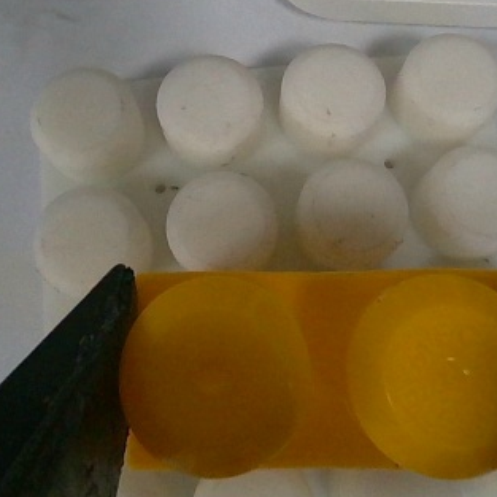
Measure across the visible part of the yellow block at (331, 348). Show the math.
Physical span ≈ 2.8 cm
Edges: (331, 273), (331, 466)
Span in pixels = 466 - 273 = 193 px
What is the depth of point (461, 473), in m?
0.08
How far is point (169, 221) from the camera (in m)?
0.15
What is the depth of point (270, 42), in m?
0.19
